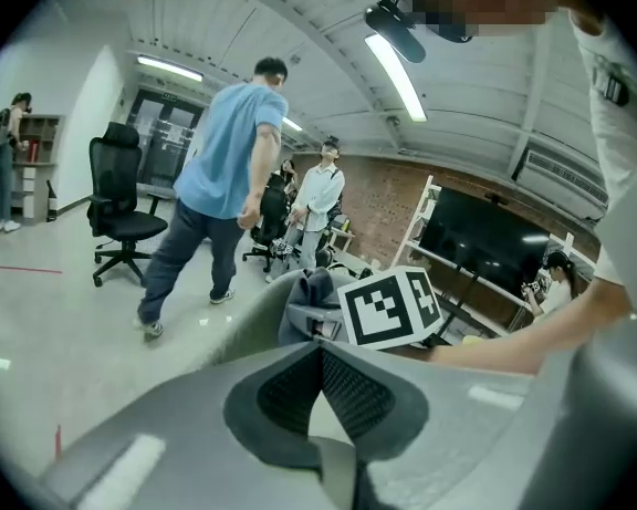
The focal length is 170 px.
- What's the depth to the surface at (x=355, y=167)? (in inches) Return JSON.
- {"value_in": 133.8}
- Is the separation between the blue shirt at (x=222, y=186) and the camera under 47 inches? Return JSON.
- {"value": true}
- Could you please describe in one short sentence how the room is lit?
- The room is brightly lit by long tube-shaped lights on the ceiling.
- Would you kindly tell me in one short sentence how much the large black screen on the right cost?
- I'm sorry, but the photo doesn't show what the screen cost.
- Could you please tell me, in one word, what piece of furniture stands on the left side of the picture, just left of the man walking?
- Chair
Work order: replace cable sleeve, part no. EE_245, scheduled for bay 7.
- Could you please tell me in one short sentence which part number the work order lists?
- The work order lists part number EE_245.
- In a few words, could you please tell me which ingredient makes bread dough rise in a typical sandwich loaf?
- Yeast
- how far away is the surface at (x=329, y=334) from the camera in this shot
(in inches) Return JSON.
- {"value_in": 7.1}
- does the camera sit more than 5 inches from the cloth at (x=306, y=301)
Return JSON.
- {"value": true}
